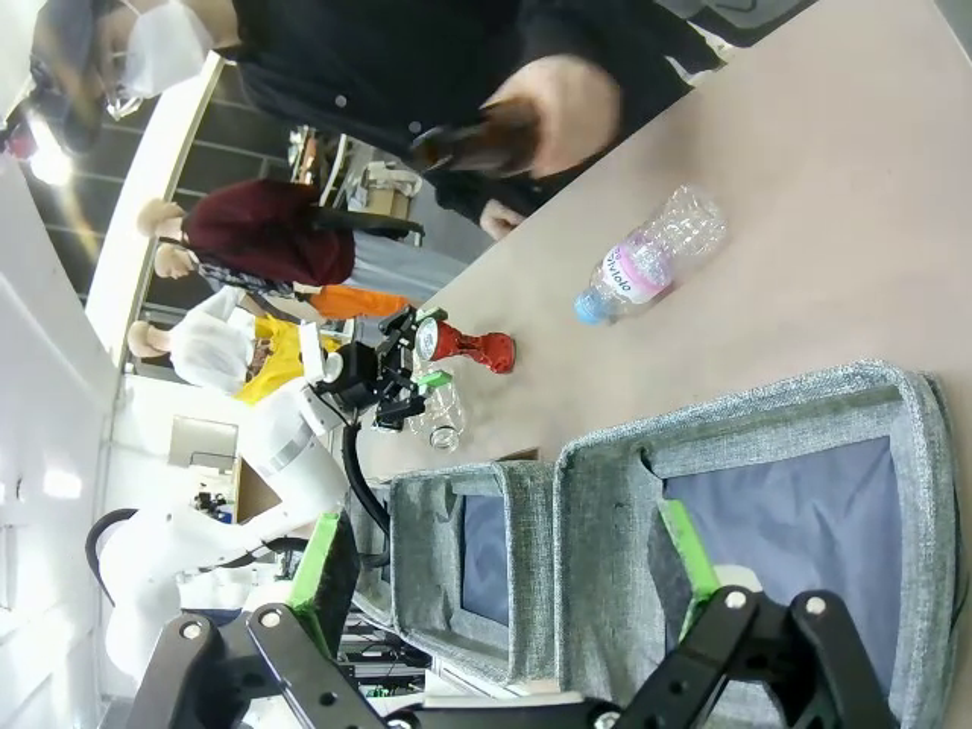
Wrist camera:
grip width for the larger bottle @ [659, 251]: 6cm
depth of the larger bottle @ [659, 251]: 43cm
